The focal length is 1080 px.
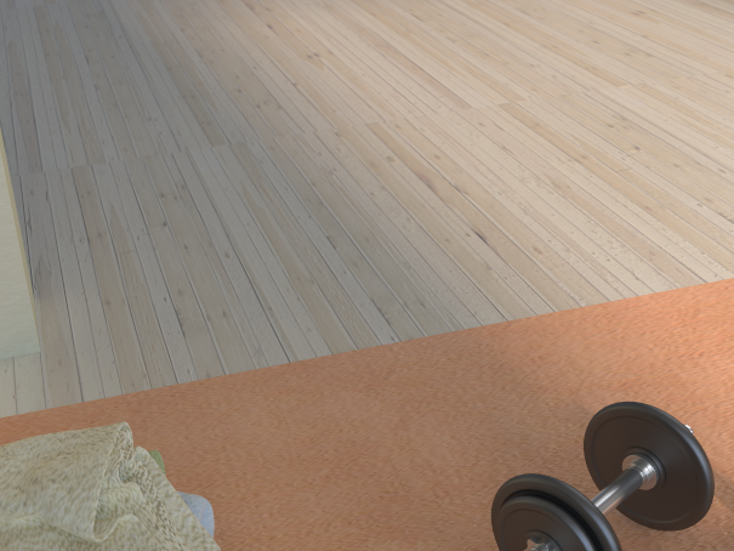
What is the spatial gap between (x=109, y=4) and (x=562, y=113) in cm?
202

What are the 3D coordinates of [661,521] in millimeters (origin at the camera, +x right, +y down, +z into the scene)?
(366, 306, 1360)

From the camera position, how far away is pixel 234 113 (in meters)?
2.88

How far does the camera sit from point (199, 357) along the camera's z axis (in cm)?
178

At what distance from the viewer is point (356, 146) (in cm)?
263

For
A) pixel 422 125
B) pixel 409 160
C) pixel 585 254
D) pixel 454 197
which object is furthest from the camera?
pixel 422 125

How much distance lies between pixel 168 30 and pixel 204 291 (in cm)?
192

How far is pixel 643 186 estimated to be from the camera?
2.36 meters

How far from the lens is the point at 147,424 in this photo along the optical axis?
63.5 inches

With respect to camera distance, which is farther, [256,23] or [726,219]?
[256,23]

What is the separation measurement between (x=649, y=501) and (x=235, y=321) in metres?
0.81

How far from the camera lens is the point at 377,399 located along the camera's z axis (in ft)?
5.44

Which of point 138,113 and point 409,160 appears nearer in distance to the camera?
point 409,160

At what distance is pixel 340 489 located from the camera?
4.81 feet

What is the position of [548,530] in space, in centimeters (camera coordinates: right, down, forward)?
(20, 28, 120)

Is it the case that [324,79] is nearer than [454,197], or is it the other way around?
[454,197]

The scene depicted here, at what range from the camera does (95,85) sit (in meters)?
3.14

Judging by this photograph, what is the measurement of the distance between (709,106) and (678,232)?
0.77m

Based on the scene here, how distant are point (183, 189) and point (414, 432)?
106 cm

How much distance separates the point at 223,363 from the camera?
69.5 inches

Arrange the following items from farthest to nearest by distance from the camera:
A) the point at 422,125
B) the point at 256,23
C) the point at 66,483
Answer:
the point at 256,23 → the point at 422,125 → the point at 66,483

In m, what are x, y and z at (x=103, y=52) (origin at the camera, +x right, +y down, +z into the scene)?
(-0.85, -0.72, 3.45)

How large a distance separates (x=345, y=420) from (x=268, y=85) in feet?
5.49
